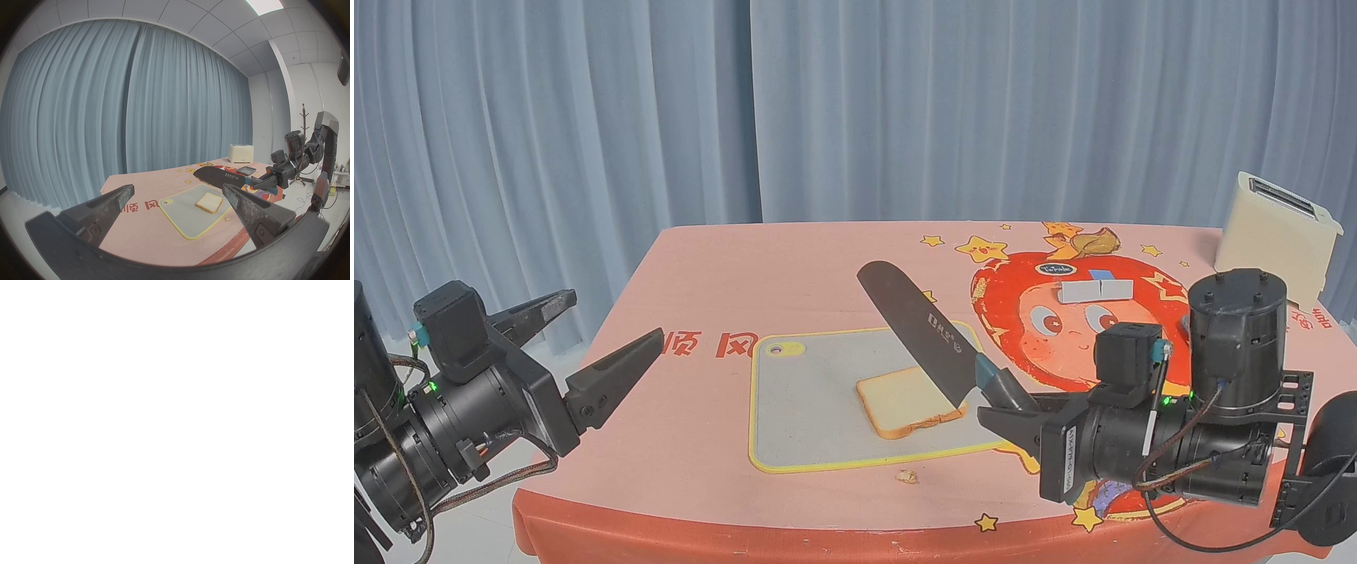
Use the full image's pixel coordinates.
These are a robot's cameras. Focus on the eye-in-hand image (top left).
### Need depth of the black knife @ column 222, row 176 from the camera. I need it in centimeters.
24.7 centimeters

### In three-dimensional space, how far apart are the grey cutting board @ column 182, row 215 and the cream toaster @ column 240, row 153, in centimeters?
76.3 centimeters

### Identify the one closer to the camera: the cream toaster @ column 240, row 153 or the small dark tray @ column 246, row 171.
The small dark tray

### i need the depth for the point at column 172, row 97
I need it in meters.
1.189 meters

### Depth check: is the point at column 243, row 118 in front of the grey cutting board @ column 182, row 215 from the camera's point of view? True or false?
False

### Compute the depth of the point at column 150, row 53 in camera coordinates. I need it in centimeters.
97.1 centimeters

